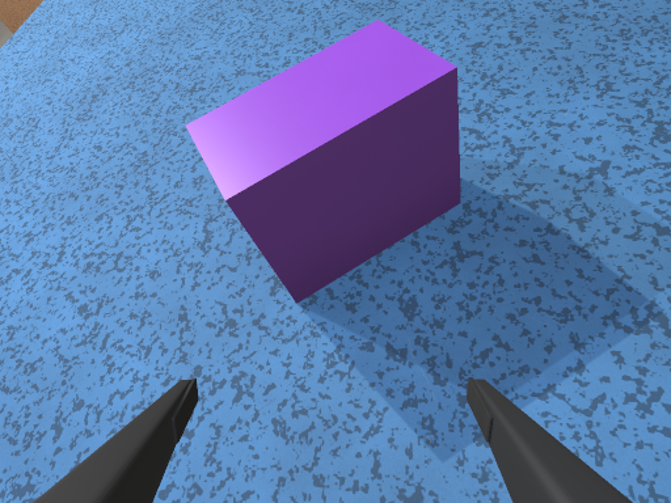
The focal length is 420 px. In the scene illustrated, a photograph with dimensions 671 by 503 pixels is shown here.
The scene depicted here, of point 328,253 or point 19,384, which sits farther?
point 19,384

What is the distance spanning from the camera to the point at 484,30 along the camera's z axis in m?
0.306

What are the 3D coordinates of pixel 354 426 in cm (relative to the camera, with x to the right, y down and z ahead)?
(0.8, 7.1, 17.3)

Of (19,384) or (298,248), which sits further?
(19,384)

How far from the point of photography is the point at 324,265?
0.204 metres

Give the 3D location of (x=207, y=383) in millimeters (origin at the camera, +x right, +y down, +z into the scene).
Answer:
(-61, 62, 201)

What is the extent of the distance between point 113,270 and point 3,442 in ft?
0.332

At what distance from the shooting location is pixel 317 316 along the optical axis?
0.207 metres

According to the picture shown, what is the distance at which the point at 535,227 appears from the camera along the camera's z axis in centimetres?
20.5

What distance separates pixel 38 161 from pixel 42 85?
146 mm

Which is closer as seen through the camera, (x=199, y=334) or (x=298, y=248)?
(x=298, y=248)

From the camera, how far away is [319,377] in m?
0.189

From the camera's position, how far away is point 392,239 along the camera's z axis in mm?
216

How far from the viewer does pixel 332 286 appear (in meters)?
0.215

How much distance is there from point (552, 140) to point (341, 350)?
0.161m

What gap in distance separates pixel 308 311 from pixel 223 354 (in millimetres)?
47

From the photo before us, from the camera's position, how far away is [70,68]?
458 millimetres
